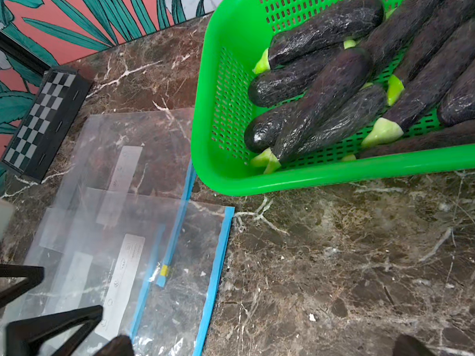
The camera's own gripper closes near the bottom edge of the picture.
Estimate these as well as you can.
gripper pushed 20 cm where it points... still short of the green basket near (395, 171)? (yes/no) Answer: No.
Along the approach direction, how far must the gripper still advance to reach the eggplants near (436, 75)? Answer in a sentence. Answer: To be level with the eggplants near (436, 75), the gripper must still advance 22.5 cm.
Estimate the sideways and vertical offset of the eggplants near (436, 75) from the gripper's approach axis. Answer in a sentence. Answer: The sideways and vertical offset from the gripper's axis to the eggplants near (436, 75) is 17.4 cm to the right and 7.4 cm up.
